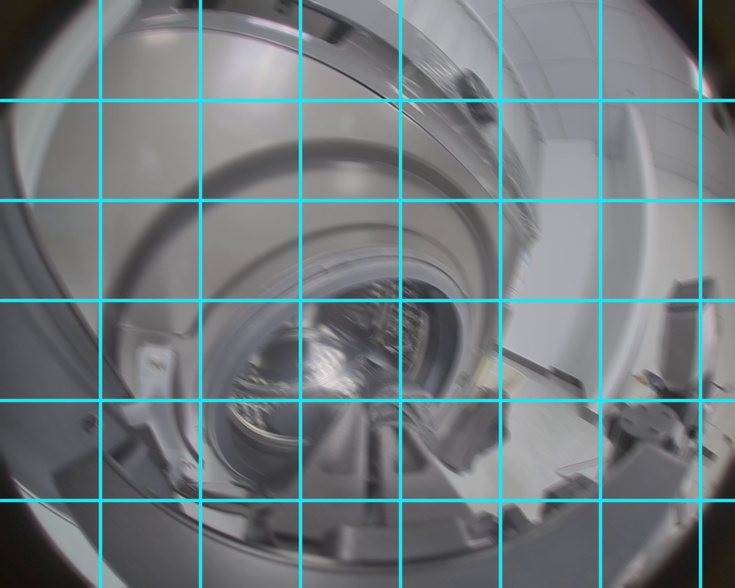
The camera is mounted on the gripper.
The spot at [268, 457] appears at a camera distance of 19.4 cm.
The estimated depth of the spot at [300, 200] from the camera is 10.3 cm.
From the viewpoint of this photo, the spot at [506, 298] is 29.3 cm away.
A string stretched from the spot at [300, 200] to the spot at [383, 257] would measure 6.7 cm.
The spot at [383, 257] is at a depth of 14.0 cm.
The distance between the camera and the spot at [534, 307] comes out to 182.7 cm.
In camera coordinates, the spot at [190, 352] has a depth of 9.2 cm.
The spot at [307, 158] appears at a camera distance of 9.3 cm.
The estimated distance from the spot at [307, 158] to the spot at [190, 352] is 13.1 cm.
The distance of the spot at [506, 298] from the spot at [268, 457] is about 42.4 cm.
